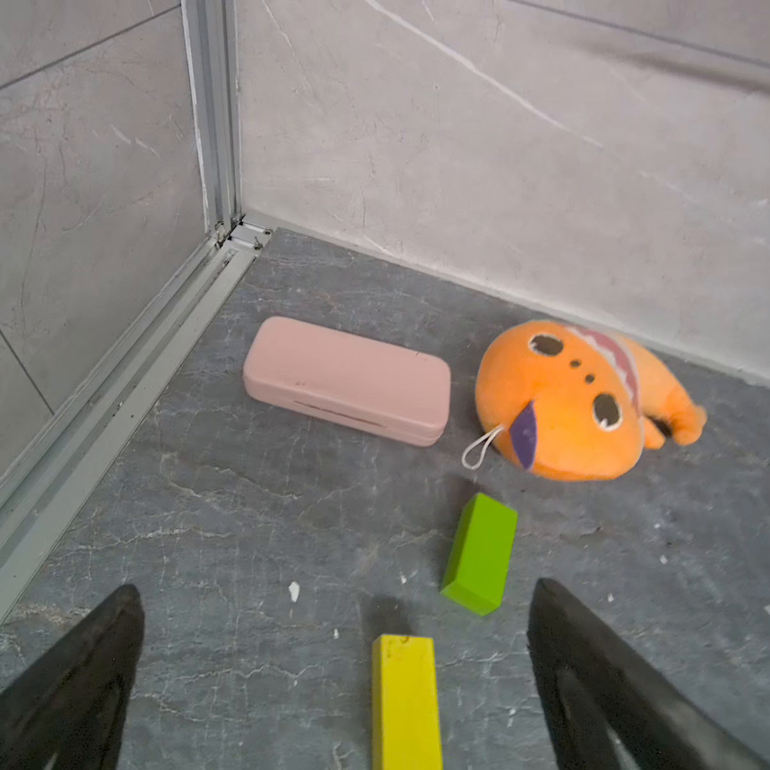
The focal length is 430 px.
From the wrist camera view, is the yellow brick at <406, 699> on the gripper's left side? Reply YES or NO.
NO.
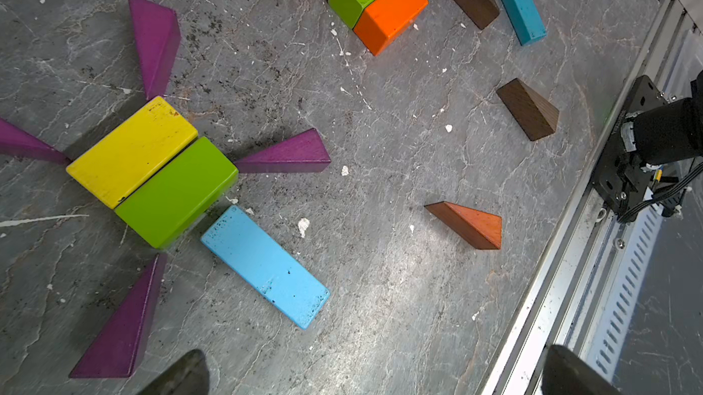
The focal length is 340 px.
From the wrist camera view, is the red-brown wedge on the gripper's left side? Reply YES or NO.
NO.
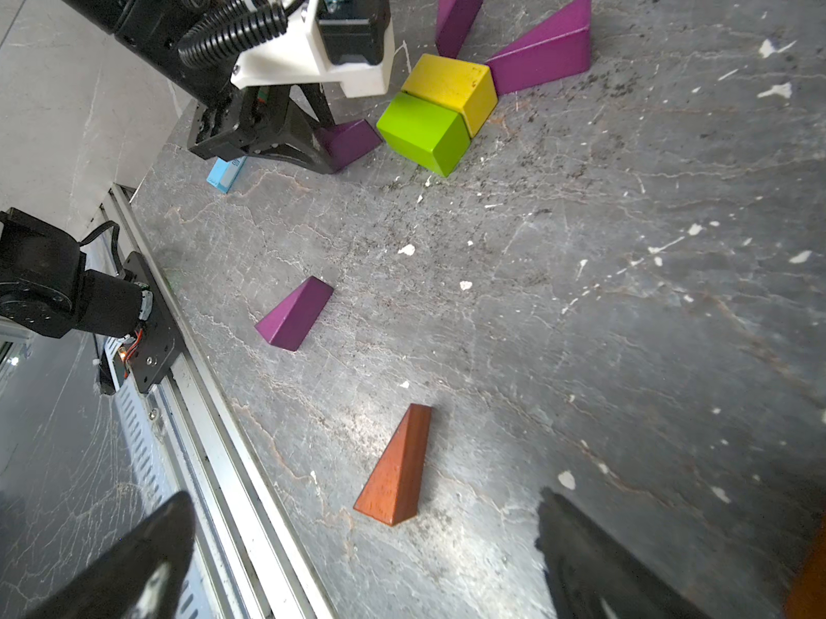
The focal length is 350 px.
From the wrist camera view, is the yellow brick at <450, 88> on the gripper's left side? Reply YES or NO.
NO.
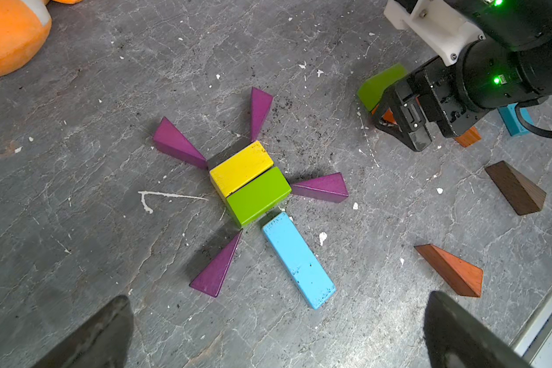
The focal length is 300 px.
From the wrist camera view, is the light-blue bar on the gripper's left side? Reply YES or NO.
NO.
